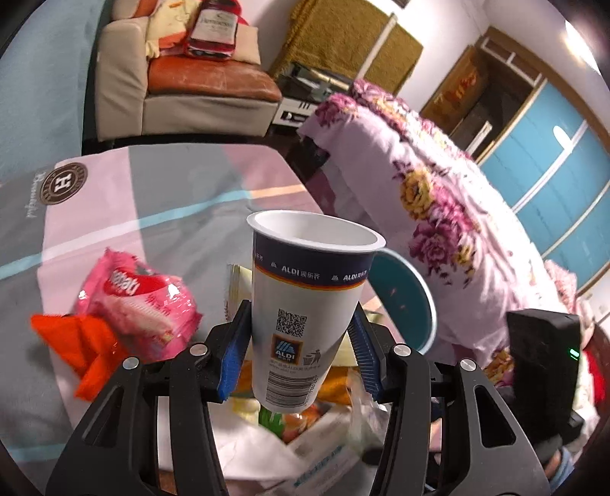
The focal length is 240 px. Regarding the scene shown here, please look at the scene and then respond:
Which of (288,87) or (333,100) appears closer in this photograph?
(333,100)

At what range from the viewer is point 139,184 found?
245mm

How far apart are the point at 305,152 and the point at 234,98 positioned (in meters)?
0.44

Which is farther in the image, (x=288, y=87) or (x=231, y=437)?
(x=288, y=87)

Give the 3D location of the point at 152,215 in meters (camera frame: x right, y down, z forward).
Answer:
(-0.168, -0.038, 0.231)

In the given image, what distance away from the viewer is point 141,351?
0.14 meters

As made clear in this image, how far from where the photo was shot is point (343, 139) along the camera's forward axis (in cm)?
64.6

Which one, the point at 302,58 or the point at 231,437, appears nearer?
the point at 231,437

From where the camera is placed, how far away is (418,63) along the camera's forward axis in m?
1.72

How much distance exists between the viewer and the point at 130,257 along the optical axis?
6.68 inches

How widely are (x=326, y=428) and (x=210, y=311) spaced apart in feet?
0.49

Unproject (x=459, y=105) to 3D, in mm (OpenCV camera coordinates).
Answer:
(2399, -2120, 2367)

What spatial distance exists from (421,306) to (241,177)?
0.44 m

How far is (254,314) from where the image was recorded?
0.327ft

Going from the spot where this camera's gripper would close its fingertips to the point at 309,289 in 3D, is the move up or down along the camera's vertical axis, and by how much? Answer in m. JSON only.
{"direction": "up", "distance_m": 0.021}

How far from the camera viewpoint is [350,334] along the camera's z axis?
10.9 centimetres

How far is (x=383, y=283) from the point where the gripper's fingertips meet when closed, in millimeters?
433

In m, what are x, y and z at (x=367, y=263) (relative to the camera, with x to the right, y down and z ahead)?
(0.025, 0.005, 0.083)

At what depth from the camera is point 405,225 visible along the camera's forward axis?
53.8 cm

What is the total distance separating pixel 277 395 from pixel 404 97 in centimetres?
304.7

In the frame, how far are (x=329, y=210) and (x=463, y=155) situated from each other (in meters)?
1.37

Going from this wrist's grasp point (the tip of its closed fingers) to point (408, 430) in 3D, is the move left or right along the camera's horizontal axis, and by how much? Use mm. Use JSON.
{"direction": "right", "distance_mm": 28}

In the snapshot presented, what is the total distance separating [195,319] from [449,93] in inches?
141.09

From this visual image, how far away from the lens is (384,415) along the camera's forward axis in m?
0.15

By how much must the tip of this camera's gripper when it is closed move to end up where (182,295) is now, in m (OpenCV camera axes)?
(-0.096, 0.004, 0.044)

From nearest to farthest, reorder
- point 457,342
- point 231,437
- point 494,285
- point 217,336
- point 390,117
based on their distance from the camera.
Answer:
point 217,336
point 231,437
point 494,285
point 457,342
point 390,117

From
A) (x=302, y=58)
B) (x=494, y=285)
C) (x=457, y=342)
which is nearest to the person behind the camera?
(x=494, y=285)
